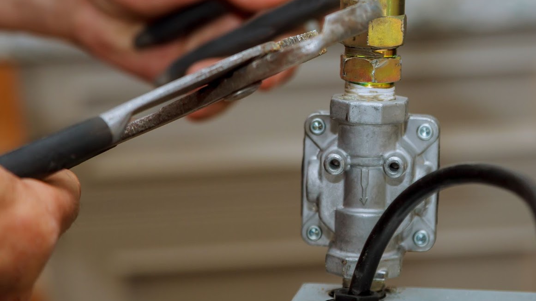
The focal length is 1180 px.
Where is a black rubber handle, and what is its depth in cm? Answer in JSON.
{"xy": [257, 30], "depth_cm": 61.2}
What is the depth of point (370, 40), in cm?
48.0
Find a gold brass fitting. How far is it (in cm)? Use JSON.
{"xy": [376, 42], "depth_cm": 48.1}
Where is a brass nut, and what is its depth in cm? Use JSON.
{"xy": [370, 70], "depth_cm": 48.4}
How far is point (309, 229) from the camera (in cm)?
49.5
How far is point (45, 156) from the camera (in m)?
0.432
